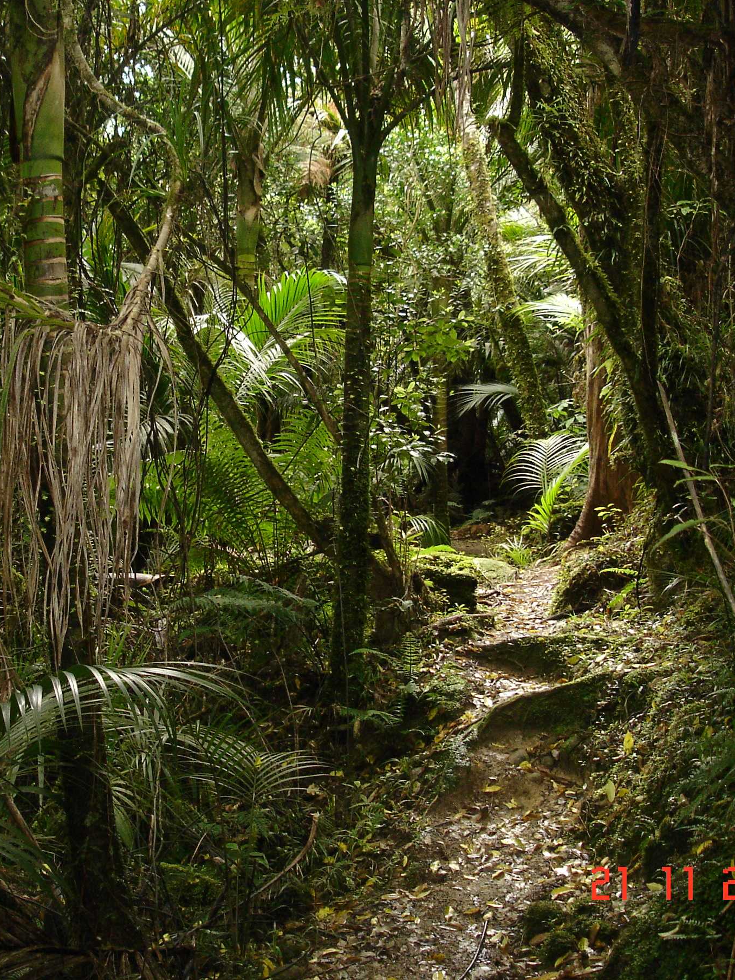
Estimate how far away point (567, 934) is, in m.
3.154
